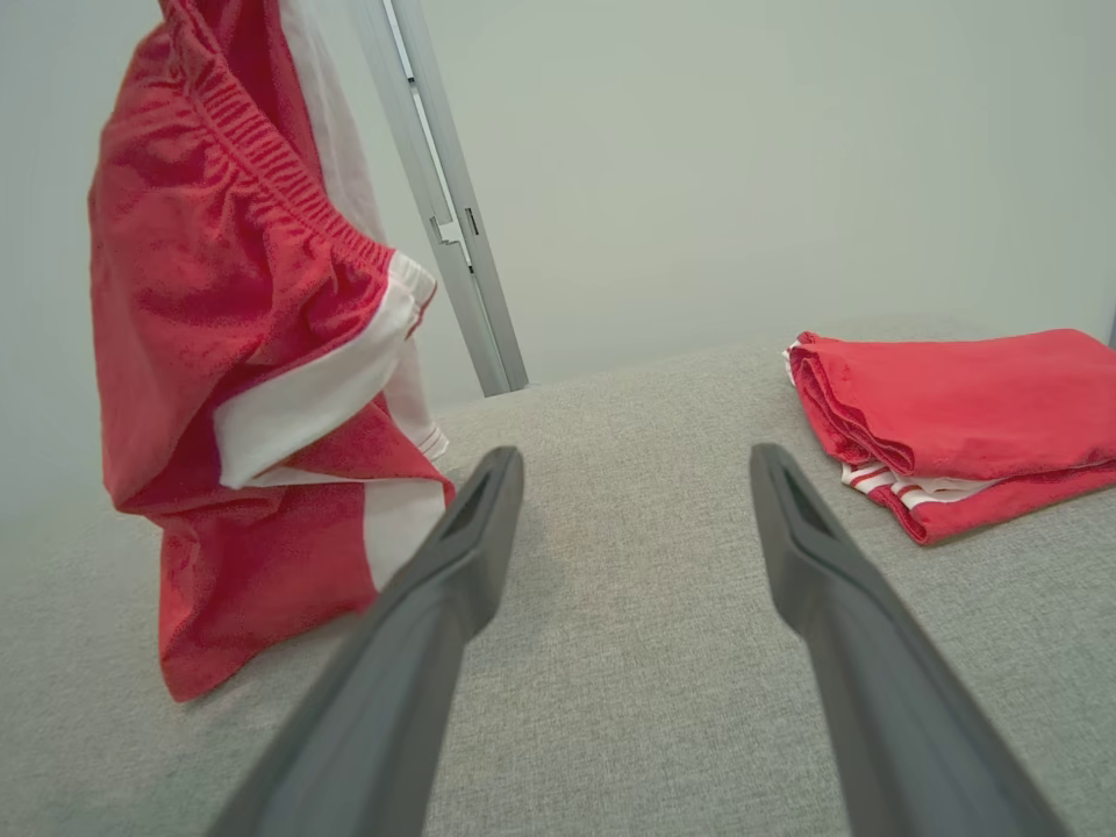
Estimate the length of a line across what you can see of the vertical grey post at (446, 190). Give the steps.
Real size ≈ 7.3 cm
Edges: (415, 200), (470, 183)
Size in pixels = √((470 - 415)² + (200 - 183)²) = 58 px
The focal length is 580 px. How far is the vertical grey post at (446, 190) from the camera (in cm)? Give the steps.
Depth = focal length · real size / size in pixels = 580 · 7.3 / 58 = 73.0 cm
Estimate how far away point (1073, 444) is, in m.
0.283
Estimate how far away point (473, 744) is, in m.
0.228
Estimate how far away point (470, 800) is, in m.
0.212
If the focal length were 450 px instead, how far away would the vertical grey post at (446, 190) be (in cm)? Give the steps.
Depth = focal length · real size / size in pixels = 450 · 7.3 / 58 = 56.6 cm
